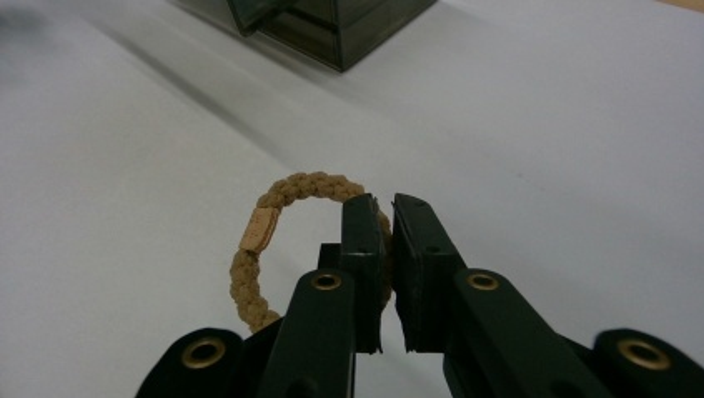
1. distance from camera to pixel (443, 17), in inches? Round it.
13 in
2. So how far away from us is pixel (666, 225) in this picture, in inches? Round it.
8 in
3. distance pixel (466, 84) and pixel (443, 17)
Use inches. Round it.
4 in
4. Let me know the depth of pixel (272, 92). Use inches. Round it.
11 in
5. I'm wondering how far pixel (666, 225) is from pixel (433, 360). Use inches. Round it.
6 in
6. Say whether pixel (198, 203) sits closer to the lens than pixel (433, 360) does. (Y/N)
N
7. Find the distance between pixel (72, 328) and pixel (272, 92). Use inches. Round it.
8 in
